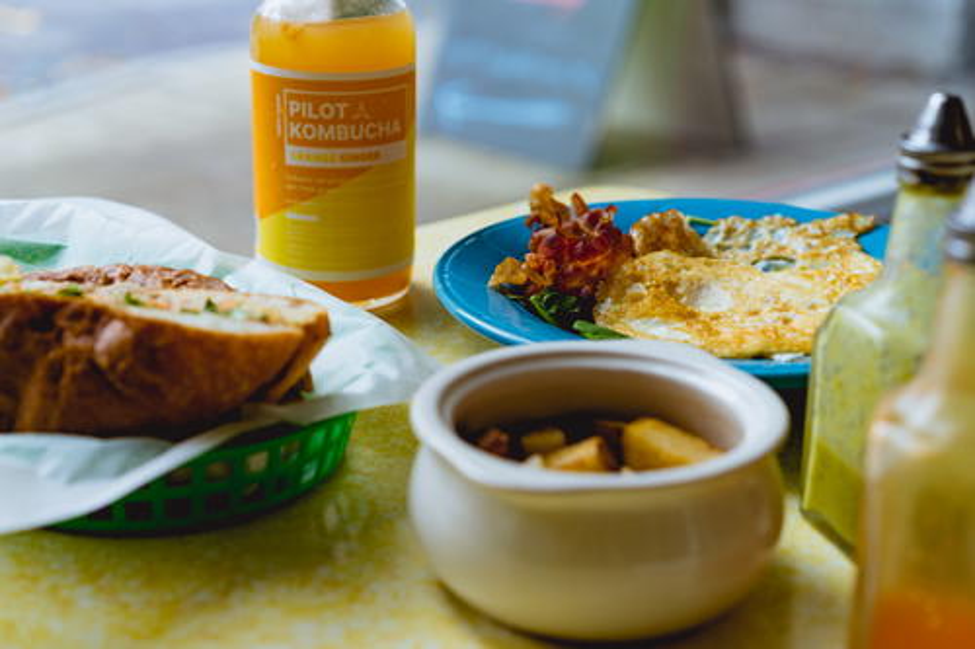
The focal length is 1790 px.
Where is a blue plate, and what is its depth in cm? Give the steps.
Location: (531, 328)
Opposite edges: (433, 281), (882, 254)
Apparent size = √((882 - 433)² + (281 - 254)²) = 450 px
True size ≈ 21.1 cm
Distance from the camera = focal length × true size / apparent size = 1790 × 21.1 / 450 = 83.9 cm
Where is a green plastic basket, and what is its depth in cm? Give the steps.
Location: (229, 484)
Opposite edges: (53, 527), (350, 433)
Apparent size = √((350 - 53)² + (527 - 433)²) = 312 px
True size ≈ 11.6 cm
Distance from the camera = focal length × true size / apparent size = 1790 × 11.6 / 312 = 66.6 cm
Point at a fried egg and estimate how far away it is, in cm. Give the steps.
Location: (738, 283)
Opposite edges: (597, 301), (880, 266)
Apparent size = √((880 - 597)² + (301 - 266)²) = 285 px
True size ≈ 13.9 cm
Distance from the camera = focal length × true size / apparent size = 1790 × 13.9 / 285 = 87.3 cm
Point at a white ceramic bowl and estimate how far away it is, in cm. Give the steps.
Location: (597, 517)
Opposite edges: (410, 486), (780, 497)
Apparent size = √((780 - 410)² + (497 - 486)²) = 370 px
True size ≈ 12.2 cm
Distance from the camera = focal length × true size / apparent size = 1790 × 12.2 / 370 = 59.0 cm
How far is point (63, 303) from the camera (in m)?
0.67
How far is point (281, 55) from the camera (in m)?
0.84
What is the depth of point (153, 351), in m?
0.65
